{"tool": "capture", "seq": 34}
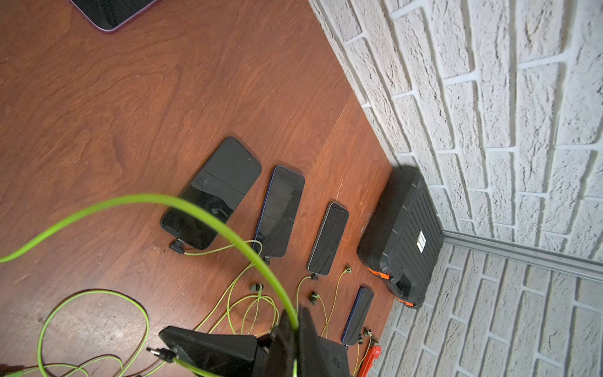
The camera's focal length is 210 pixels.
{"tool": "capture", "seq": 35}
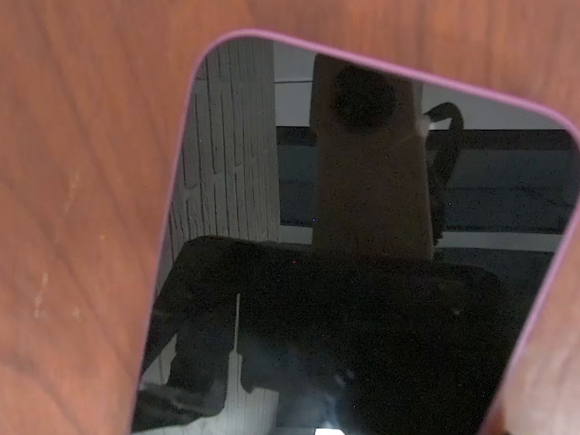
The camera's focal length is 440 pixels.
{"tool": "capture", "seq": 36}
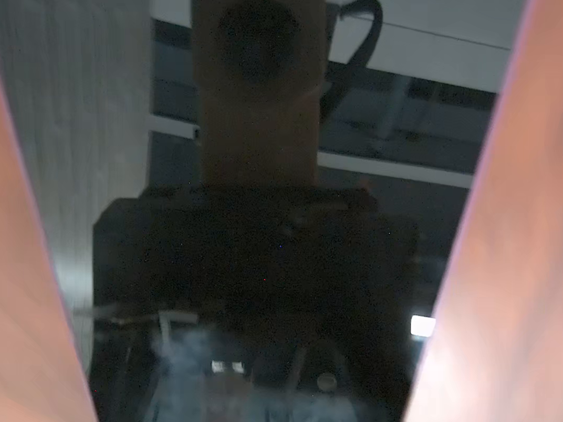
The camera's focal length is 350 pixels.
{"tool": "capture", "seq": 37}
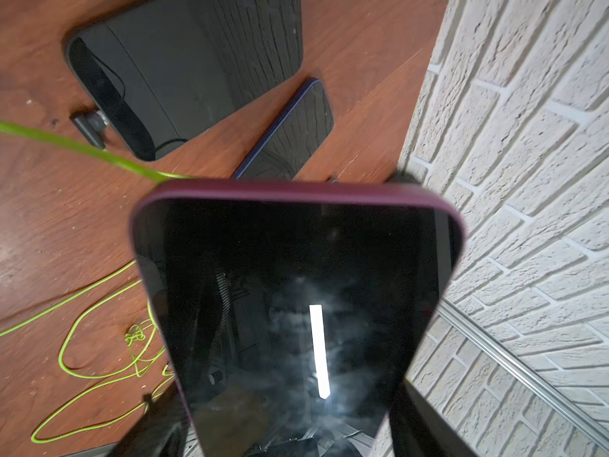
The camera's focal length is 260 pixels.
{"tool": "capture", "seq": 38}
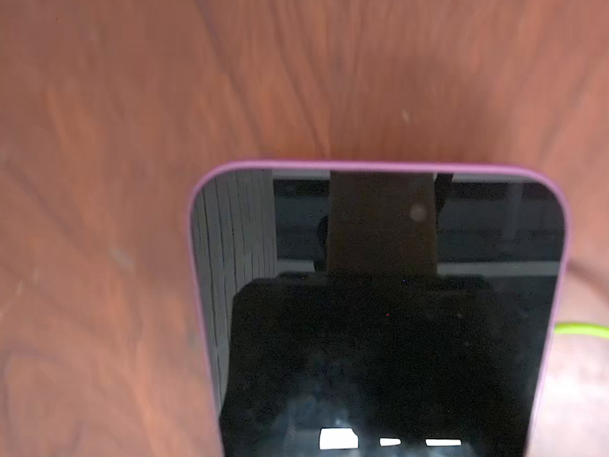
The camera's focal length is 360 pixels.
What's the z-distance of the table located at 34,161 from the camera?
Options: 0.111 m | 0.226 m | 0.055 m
0.111 m
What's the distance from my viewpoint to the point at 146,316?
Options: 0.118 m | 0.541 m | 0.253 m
0.118 m
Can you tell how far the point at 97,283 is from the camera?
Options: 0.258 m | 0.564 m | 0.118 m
0.118 m
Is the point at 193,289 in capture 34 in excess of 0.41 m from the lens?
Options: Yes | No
No
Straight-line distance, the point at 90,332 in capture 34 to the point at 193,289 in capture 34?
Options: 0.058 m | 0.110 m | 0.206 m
0.110 m
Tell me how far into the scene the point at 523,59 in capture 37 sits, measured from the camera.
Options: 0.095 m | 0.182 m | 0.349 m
0.349 m
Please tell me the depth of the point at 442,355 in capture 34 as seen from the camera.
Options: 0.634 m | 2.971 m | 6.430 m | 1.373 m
0.634 m
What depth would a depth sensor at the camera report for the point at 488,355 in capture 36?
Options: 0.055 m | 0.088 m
0.088 m
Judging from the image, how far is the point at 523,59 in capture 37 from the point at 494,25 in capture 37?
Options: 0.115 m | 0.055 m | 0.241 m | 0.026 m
0.055 m
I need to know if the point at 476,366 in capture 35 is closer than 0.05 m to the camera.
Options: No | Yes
No
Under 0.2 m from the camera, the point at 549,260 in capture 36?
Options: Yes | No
Yes
